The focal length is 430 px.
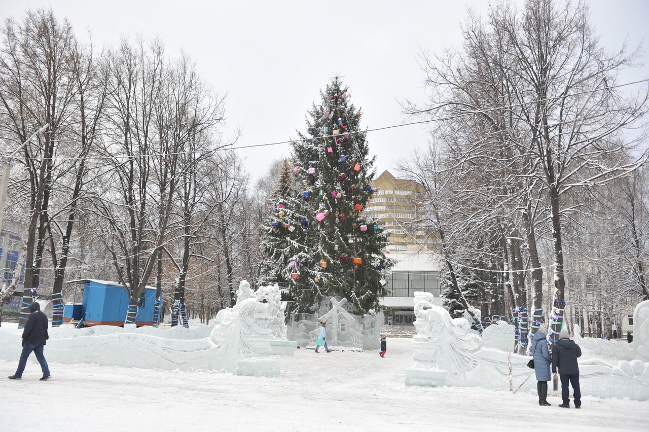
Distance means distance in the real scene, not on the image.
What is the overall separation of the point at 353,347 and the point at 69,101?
17477mm

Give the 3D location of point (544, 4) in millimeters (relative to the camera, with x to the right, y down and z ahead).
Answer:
(6464, -6211, 12633)

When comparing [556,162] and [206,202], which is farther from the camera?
[206,202]

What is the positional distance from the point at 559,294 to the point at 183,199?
17.7 meters

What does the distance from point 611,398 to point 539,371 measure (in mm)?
2023

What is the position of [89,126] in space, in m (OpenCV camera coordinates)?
(-11.31, -4.31, 20.67)

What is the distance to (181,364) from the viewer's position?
1112 centimetres

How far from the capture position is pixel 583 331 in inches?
1752

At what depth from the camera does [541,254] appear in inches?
948

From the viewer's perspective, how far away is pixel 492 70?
14.3 metres

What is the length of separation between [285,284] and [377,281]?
5.38 m

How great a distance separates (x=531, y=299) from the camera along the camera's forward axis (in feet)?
129

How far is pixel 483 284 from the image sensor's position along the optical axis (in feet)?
102

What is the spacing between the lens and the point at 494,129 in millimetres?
15383

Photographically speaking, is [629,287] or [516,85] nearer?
[516,85]

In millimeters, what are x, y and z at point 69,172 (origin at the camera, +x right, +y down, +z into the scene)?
(-11525, -1957, 19391)

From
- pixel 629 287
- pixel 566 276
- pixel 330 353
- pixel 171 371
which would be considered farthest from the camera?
pixel 566 276

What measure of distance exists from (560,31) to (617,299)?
67.4 feet

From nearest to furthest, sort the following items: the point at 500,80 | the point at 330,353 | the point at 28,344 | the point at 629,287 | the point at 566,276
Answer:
the point at 28,344 → the point at 500,80 → the point at 330,353 → the point at 629,287 → the point at 566,276

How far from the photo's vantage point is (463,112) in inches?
515

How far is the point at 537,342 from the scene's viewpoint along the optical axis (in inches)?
343

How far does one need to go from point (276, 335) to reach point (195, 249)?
17251 millimetres

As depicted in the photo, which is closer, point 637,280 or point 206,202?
point 637,280
